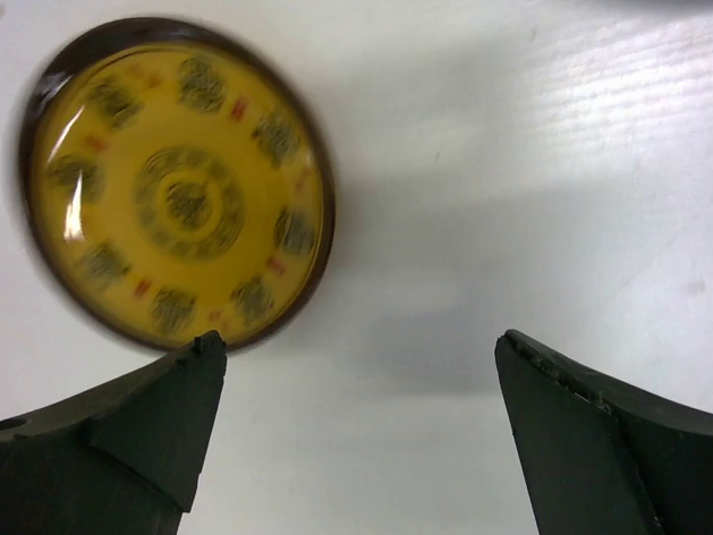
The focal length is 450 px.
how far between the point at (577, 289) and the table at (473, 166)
6.6 cm
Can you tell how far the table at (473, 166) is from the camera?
17.7 cm
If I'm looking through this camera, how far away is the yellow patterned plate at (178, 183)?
20.7 cm
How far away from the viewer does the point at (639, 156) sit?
16.2 cm
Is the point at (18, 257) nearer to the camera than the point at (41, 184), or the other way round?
the point at (41, 184)
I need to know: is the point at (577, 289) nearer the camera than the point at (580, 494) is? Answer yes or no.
no
